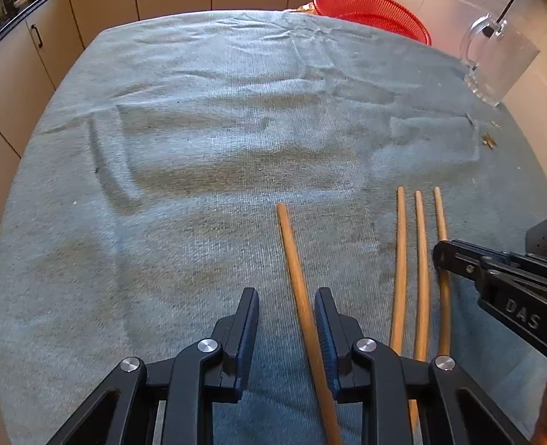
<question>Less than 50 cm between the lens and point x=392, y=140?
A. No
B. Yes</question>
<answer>B.</answer>
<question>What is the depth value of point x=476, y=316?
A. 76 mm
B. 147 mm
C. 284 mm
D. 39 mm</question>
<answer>B.</answer>
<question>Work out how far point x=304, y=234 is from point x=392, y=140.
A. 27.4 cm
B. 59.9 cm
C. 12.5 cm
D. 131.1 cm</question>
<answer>C.</answer>
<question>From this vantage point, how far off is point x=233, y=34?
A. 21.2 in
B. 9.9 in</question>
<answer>B.</answer>
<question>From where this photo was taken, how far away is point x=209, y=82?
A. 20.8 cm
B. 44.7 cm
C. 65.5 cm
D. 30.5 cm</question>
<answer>A.</answer>
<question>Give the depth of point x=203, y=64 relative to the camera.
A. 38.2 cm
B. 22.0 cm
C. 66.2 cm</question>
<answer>B.</answer>
